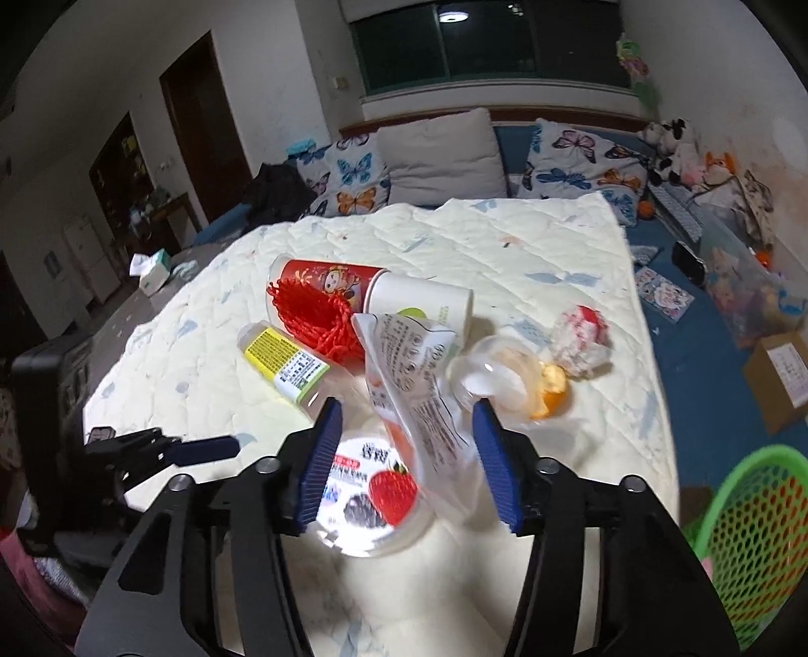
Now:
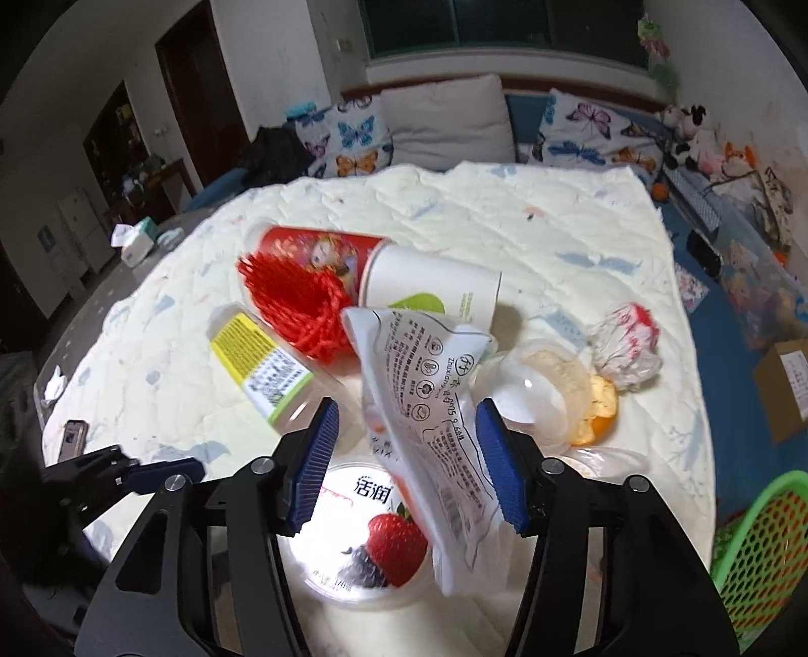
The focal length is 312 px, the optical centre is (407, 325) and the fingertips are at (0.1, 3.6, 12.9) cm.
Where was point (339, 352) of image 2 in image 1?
[348, 355]
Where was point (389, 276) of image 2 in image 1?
[386, 296]
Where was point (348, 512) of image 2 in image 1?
[356, 471]
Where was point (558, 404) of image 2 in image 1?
[520, 388]
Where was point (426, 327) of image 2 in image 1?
[410, 326]
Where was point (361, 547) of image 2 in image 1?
[365, 497]
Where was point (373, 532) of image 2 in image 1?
[375, 486]
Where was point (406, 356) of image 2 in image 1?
[396, 345]
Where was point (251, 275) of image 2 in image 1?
[278, 296]
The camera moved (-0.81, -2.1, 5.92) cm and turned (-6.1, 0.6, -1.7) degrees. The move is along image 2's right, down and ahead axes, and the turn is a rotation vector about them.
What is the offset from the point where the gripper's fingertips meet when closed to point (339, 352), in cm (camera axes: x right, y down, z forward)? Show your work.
Same point in image 1: (348, 355)
Lens distortion: small
Corrected for the turn = (348, 355) rotated by (6.1, -0.6, 1.7) degrees = (344, 320)
Shift in y = 320 - 352 = -32 px
Pixels from centre = 320 - 325 = -5 px
Depth = (focal length · move down - pixels from centre · move ahead) / shift = (312 · (-2.1) - (-5) · 5.92) / (-32) = (-655.2 - (-29.6)) / (-32) = -625.6 / (-32) = 19.6 cm
Right of the camera = (x - centre x) · depth / focal length = (339 - 407) · 19.6 / 312 = -4.3 cm
Down from the camera = (y - centre y) · depth / focal length = (352 - 325) · 19.6 / 312 = 1.7 cm
Offset = (right, down, depth) - fingertips = (-4.3, 1.7, 19.6) - (0.1, 3.6, 12.9) = (-4.4, -1.9, 6.7) cm
If I closed now, would that point be between the fingertips? no
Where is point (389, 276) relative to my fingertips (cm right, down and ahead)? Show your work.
Same point in image 1: (386, 296)
Lens distortion: small
Corrected for the turn = (386, 296) rotated by (6.1, -0.6, 1.7) degrees = (384, 261)
Shift in y = 261 - 276 = -15 px
Pixels from centre = 261 - 325 = -64 px
Depth = (focal length · move down - pixels from centre · move ahead) / shift = (312 · (-2.1) - (-64) · 5.92) / (-15) = (-655.2 - (-378.88)) / (-15) = -276.32 / (-15) = 18.4 cm
Right of the camera = (x - centre x) · depth / focal length = (389 - 407) · 18.4 / 312 = -1.1 cm
Down from the camera = (y - centre y) · depth / focal length = (276 - 325) · 18.4 / 312 = -2.9 cm
Offset = (right, down, depth) - fingertips = (-1.1, -2.9, 18.4) - (0.1, 3.6, 12.9) = (-1.2, -6.5, 5.5) cm
If I closed now, would that point be between the fingertips? no
